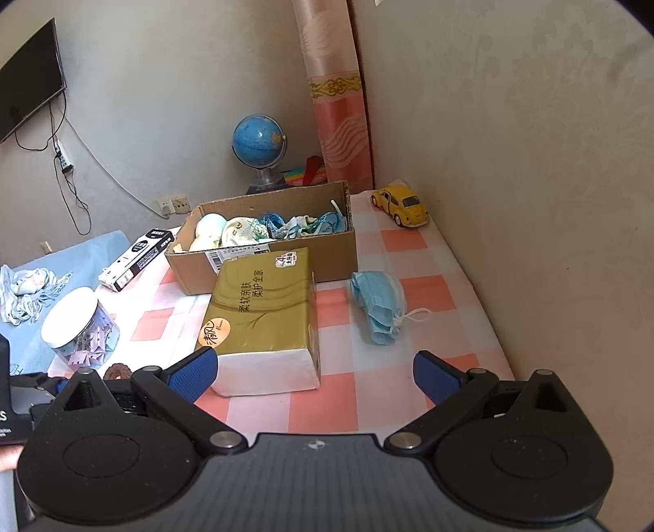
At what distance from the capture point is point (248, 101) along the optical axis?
109.4cm

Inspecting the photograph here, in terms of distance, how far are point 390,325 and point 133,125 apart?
1.454 m

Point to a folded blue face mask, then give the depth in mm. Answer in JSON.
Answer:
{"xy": [378, 305], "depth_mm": 258}

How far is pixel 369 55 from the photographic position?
1.920ft

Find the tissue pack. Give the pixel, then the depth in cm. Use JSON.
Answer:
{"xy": [261, 315], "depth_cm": 24.1}

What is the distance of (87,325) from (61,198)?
1.624m

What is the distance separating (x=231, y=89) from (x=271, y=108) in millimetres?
195

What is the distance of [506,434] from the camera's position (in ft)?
0.163

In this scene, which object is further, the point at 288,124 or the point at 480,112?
the point at 288,124

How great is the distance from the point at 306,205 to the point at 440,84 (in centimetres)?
24.9

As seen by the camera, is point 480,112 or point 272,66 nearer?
point 480,112

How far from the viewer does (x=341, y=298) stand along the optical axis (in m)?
0.330

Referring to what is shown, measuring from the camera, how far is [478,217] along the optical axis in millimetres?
277

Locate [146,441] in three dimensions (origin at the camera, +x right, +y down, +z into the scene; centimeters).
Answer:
(-3.4, 3.2, 4.8)

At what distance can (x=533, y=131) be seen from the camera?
0.155 metres

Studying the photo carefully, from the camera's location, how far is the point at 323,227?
0.347 meters

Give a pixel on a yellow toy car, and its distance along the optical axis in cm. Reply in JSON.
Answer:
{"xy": [402, 205], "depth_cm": 41.1}

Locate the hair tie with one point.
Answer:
(117,370)

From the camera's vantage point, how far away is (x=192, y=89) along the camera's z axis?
1036mm

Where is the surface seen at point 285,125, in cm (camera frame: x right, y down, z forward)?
(-13.1, -65.5, 116.9)

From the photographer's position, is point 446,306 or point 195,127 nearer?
point 446,306
